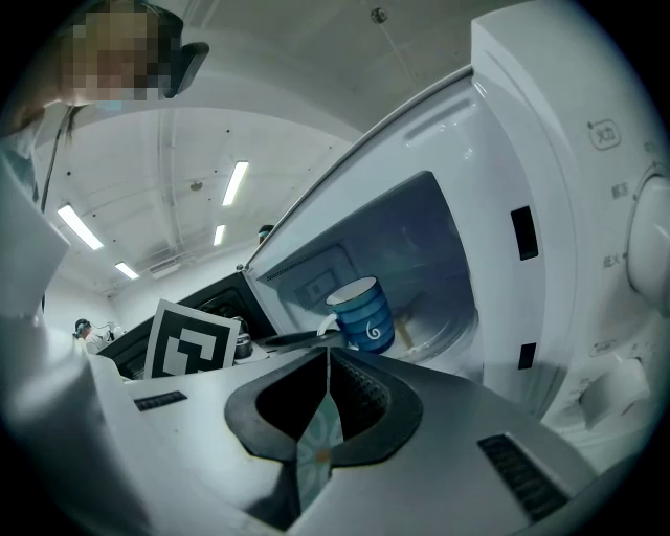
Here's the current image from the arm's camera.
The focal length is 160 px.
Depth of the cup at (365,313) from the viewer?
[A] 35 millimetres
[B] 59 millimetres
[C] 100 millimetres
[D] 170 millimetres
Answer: [D] 170 millimetres
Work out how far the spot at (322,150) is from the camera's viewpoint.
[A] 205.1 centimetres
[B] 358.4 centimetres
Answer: [B] 358.4 centimetres
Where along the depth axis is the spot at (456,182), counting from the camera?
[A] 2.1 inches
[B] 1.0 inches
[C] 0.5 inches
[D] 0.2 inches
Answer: [A] 2.1 inches
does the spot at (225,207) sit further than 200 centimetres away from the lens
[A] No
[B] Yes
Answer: [B] Yes
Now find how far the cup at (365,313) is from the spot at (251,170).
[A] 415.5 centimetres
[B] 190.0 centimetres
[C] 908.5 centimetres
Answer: [A] 415.5 centimetres
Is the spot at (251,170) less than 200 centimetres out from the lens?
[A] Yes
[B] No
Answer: [B] No
